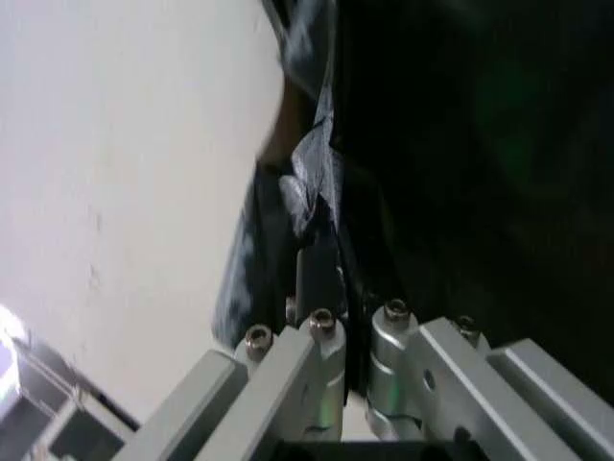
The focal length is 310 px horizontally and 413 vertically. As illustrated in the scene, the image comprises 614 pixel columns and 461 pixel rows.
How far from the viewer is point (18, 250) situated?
51.0 centimetres

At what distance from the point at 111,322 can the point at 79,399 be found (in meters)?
0.654

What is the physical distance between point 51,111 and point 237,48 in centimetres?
24.4

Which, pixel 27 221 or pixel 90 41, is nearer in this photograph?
pixel 90 41

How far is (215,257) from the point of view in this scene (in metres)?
0.347

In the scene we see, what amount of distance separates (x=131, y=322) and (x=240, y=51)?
0.393 metres

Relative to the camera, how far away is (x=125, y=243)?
0.396 m

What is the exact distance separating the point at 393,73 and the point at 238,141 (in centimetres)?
14.5

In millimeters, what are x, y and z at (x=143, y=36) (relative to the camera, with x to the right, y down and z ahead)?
(-131, -120, 255)

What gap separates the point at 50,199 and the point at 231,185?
292 millimetres

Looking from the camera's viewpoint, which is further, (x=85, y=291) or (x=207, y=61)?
(x=85, y=291)

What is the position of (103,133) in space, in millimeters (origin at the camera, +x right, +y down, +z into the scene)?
(-207, -76, 321)

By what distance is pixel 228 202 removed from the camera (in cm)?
30.3

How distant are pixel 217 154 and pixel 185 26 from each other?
80mm

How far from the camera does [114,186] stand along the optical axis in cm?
35.3

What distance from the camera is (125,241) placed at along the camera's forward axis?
39.4 centimetres

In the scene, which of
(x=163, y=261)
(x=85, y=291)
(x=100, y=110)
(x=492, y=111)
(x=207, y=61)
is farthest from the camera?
(x=85, y=291)

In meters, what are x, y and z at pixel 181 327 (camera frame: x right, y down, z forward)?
(-0.172, 0.102, 0.441)

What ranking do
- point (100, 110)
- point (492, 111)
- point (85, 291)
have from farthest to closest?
point (85, 291), point (100, 110), point (492, 111)

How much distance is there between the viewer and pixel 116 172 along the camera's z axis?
34.1cm

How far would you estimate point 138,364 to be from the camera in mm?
549

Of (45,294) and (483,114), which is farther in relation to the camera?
(45,294)

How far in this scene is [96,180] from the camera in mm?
359
